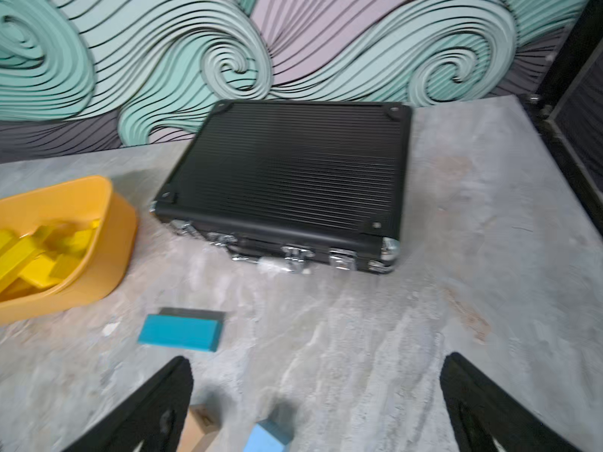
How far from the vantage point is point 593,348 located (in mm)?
223

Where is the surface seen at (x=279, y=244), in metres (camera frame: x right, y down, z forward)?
(-0.024, 0.019, 0.284)

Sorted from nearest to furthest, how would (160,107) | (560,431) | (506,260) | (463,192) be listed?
(560,431) → (506,260) → (463,192) → (160,107)

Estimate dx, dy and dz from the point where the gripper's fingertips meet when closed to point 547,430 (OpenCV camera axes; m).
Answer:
(0.056, -0.004, -0.036)

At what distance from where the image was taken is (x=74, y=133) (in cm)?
51.2

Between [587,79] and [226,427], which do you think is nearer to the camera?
[226,427]

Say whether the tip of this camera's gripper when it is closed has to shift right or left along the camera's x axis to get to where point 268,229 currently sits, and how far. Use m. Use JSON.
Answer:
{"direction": "left", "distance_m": 0.038}

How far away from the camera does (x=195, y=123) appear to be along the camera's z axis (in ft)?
1.602

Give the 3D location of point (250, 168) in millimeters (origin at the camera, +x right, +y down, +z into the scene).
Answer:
(-64, -67, 321)

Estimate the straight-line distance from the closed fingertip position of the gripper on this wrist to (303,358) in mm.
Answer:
181

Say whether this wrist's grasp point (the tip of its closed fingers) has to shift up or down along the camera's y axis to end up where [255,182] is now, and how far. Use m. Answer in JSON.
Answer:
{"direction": "up", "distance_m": 0.100}

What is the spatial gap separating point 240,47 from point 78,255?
1.159ft

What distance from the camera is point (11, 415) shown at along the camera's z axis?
277mm

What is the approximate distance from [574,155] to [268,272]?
1.539ft

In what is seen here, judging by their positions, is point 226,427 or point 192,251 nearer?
point 226,427

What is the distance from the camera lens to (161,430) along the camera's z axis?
83mm

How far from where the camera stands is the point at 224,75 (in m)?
0.422

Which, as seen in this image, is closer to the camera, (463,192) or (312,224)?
(312,224)

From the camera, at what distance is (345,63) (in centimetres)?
39.8

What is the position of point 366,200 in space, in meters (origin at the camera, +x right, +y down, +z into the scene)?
(0.069, -0.025, 0.268)

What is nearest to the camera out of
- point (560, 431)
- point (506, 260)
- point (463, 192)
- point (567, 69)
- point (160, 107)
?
point (560, 431)

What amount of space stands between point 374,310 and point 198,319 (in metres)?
0.192

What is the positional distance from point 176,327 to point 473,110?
0.503 metres

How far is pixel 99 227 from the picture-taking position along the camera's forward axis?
12.37 inches

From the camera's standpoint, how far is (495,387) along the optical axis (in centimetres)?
7.5

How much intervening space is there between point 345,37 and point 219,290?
0.377 meters

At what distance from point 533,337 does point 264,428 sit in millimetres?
258
